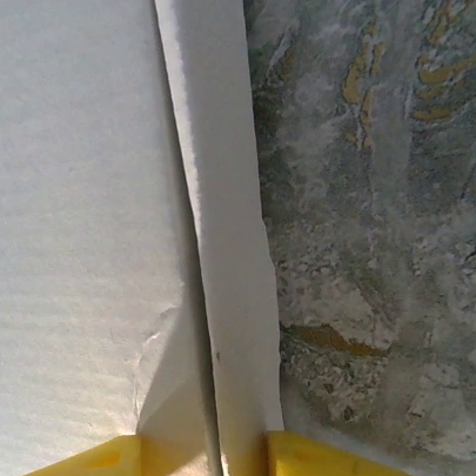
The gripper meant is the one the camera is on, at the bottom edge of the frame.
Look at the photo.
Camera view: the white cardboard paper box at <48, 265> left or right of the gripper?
left

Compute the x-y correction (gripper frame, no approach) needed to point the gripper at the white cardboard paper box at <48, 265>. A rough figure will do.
left: 0.03 m and up: 0.03 m

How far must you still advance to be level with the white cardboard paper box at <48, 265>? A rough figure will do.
0.02 m

